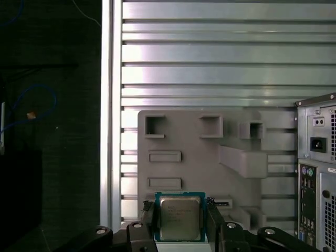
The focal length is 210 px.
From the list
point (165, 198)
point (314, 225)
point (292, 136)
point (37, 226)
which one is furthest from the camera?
point (37, 226)

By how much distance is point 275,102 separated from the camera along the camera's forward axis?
0.377 metres

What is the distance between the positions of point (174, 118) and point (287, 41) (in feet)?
0.826

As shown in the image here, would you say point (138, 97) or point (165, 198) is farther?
point (138, 97)

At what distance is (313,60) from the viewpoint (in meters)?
0.377

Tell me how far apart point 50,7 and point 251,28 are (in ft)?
4.448

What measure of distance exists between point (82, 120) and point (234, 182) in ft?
3.566

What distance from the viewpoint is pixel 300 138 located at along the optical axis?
365 millimetres

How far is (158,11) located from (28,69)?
1203mm

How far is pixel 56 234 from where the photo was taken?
1230 millimetres

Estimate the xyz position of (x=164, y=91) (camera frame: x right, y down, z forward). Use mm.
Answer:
(-5, -70, 379)

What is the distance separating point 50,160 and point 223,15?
1235 millimetres

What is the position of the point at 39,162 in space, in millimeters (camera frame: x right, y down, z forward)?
(-761, 195, 1225)

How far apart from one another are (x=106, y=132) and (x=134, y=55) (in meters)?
0.150

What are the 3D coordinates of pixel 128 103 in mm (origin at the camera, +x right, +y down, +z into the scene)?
(-72, -47, 379)

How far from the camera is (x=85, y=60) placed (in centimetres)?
124.6

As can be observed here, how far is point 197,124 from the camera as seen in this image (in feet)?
1.212

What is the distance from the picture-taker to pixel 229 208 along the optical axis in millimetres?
342

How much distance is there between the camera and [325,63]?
377 millimetres

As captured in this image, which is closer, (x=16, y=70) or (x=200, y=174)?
(x=200, y=174)

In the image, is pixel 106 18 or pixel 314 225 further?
pixel 106 18

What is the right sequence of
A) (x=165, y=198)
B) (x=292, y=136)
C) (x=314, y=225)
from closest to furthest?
(x=165, y=198) < (x=314, y=225) < (x=292, y=136)

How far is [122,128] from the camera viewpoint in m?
0.380
